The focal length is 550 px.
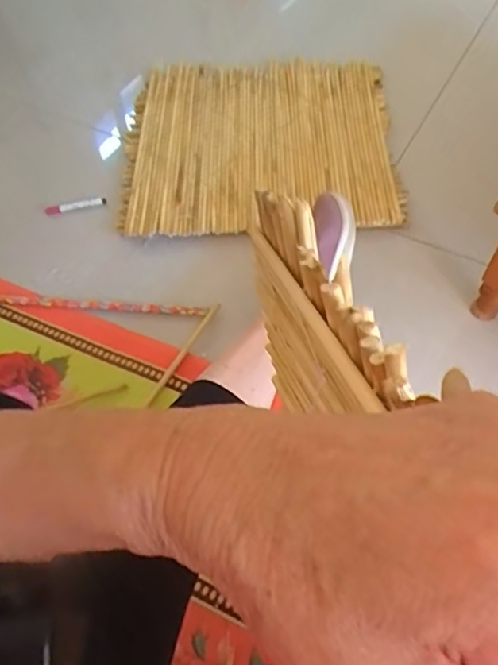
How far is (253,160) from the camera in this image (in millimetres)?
963

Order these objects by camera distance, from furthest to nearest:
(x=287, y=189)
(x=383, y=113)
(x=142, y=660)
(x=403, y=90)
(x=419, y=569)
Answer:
(x=403, y=90)
(x=383, y=113)
(x=287, y=189)
(x=142, y=660)
(x=419, y=569)

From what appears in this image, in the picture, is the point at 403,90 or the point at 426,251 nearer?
the point at 426,251

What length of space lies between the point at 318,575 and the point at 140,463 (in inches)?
2.22

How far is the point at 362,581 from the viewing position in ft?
0.373

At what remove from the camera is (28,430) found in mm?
166

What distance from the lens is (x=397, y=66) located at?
48.98 inches

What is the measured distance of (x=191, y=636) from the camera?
58.4 centimetres

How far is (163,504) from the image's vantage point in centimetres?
14.6

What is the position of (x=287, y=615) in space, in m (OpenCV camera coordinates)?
(0.009, 0.063, 0.123)

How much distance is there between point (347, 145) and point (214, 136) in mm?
240

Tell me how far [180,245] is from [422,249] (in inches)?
15.00

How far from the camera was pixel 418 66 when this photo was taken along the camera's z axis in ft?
4.038

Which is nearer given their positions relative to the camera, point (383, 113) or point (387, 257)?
point (387, 257)

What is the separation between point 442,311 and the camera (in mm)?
819

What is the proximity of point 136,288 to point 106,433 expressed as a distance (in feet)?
2.510

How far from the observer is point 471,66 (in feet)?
3.603

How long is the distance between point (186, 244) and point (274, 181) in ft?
0.627

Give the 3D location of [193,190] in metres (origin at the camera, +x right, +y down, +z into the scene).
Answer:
(-0.094, -0.239, 0.921)

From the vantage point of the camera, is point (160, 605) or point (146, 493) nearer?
point (146, 493)

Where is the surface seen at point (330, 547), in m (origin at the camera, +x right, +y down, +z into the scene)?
(0.017, 0.046, 0.118)

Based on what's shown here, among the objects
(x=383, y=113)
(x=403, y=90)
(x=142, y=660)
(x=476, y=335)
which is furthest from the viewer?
(x=403, y=90)

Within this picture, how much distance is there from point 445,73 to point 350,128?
1.153 ft
